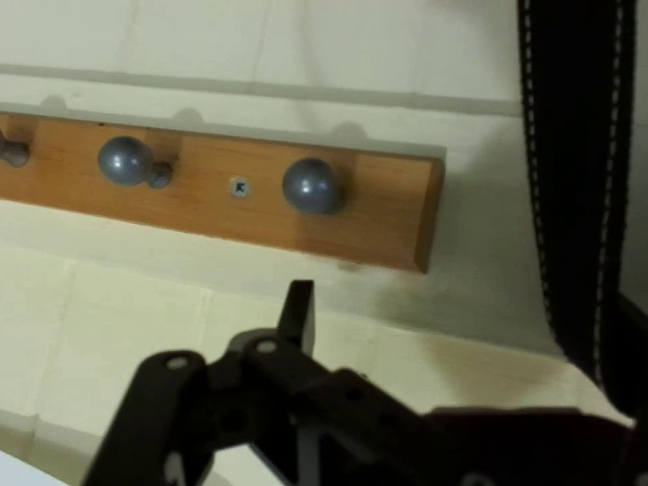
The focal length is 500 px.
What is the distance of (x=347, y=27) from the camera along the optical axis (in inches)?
9.64

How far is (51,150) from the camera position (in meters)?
0.248

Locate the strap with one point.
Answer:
(574, 169)

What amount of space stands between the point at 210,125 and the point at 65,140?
0.071 m

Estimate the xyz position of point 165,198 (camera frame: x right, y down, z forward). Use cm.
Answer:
(-6.9, -1.9, 22.3)

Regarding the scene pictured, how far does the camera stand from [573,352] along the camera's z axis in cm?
13.8

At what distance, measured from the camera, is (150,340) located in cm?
24.8

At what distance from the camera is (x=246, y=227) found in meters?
0.208

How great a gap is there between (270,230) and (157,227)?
2.85 inches

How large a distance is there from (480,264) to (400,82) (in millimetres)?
99

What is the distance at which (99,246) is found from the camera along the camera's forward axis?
10.18 inches

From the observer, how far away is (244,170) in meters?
0.211

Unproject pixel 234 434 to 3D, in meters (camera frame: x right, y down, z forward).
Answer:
(-0.020, 0.044, 0.116)

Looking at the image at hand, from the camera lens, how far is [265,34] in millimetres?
260

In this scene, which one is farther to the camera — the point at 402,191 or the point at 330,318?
the point at 330,318

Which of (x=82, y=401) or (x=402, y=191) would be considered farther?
(x=82, y=401)

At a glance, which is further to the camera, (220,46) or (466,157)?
(220,46)

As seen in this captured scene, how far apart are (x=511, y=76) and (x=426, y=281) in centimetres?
10.1
